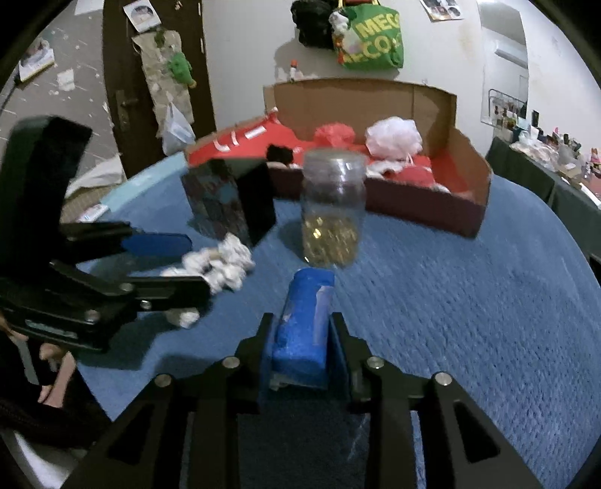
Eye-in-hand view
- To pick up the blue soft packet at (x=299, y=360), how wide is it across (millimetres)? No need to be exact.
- Approximately 25 millimetres
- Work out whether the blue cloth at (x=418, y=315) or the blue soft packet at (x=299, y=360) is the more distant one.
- The blue cloth
